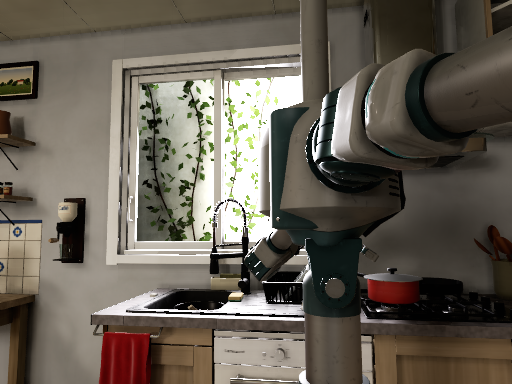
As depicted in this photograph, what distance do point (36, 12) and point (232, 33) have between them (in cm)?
114.6

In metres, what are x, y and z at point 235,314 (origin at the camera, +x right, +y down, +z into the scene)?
(-0.080, 0.476, 1.426)

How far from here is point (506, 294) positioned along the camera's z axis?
1670mm

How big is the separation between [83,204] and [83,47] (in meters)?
1.006

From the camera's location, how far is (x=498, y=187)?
1.876 metres

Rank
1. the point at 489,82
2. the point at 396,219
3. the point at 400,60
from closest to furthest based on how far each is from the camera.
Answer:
1. the point at 489,82
2. the point at 400,60
3. the point at 396,219

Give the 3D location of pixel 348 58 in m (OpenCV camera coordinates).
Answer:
(0.520, -0.751, 2.062)

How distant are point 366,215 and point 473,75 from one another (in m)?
0.352

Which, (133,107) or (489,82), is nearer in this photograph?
(489,82)

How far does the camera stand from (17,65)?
7.795 feet

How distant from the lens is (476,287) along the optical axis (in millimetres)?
1847

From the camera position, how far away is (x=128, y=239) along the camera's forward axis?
2201mm

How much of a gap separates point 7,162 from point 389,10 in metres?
2.408

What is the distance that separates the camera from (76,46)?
2.345m

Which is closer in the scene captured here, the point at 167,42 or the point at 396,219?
the point at 396,219

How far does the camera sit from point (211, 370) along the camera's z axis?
1.421 metres

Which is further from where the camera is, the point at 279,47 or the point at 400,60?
the point at 279,47

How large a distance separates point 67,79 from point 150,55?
22.39 inches

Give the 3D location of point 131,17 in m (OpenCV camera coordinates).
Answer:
(-0.742, -1.040, 2.186)

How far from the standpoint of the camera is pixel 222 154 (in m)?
2.202

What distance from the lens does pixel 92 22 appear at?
223.4 cm

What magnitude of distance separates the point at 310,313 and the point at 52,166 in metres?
2.183

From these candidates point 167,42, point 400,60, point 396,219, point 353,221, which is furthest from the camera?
point 167,42
